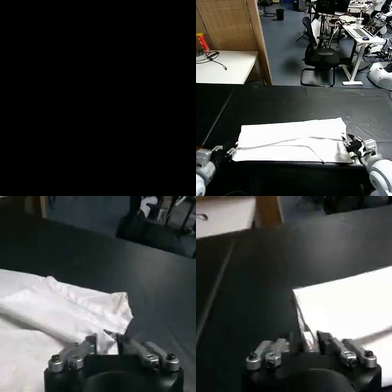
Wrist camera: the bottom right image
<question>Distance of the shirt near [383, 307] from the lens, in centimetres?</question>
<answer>approximately 27.3 centimetres</answer>
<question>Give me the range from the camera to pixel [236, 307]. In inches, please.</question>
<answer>approximately 14.5 inches</answer>
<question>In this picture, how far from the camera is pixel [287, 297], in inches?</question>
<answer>approximately 14.5 inches</answer>
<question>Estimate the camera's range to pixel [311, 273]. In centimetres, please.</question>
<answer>approximately 41.1 centimetres</answer>
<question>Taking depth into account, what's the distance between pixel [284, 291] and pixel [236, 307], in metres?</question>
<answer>approximately 0.105 metres</answer>
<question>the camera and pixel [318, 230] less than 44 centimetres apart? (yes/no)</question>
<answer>no</answer>
